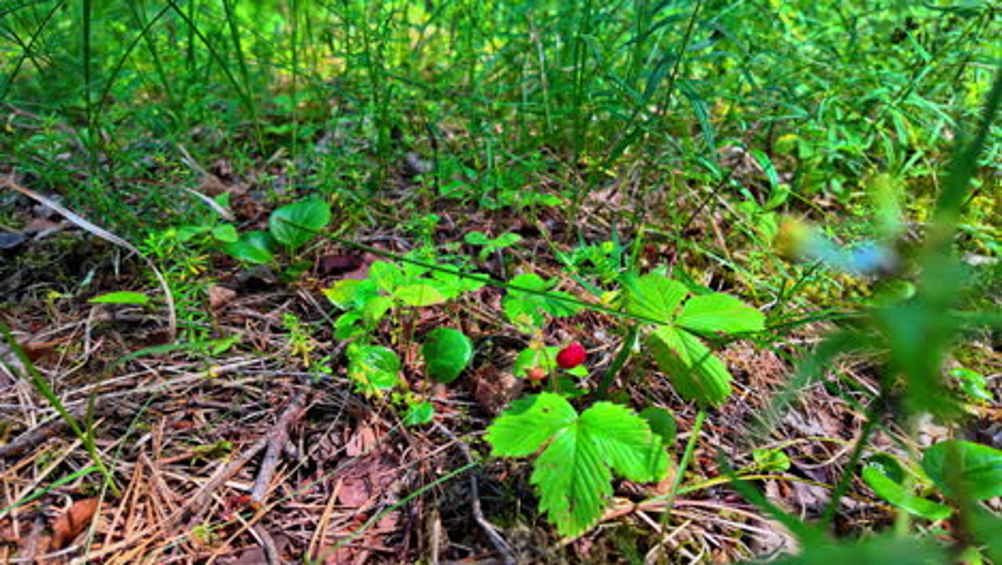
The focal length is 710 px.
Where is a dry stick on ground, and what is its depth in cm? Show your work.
Position in the image: (279, 446)
Edges: (253, 506), (302, 388)
Size in pixels = √((302 - 253)² + (506 - 388)²) = 128 px
Physical size ≈ 4.7 cm
Depth = focal length · physical size / size in pixels = 710 · 4.7 / 128 = 26.1 cm
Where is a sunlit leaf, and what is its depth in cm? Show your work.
Position in the image: (720, 315)
Edges: (679, 313), (763, 317)
Size in pixels = √((763 - 679)² + (317 - 313)²) = 84 px
Physical size ≈ 3.1 cm
Depth = focal length · physical size / size in pixels = 710 · 3.1 / 84 = 26.2 cm
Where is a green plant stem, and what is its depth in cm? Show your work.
Position in the image: (684, 463)
Edges: (662, 523), (703, 407)
Size in pixels = √((703 - 662)² + (523 - 407)²) = 123 px
Physical size ≈ 4.0 cm
Depth = focal length · physical size / size in pixels = 710 · 4.0 / 123 = 23.1 cm
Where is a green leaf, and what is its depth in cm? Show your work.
Position in the image: (577, 454)
Edges: (489, 433), (664, 474)
Size in pixels = √((664 - 489)² + (474 - 433)²) = 180 px
Physical size ≈ 5.8 cm
Depth = focal length · physical size / size in pixels = 710 · 5.8 / 180 = 22.9 cm
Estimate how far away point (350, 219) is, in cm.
36.6
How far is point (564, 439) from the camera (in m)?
0.231
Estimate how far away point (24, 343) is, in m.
0.287
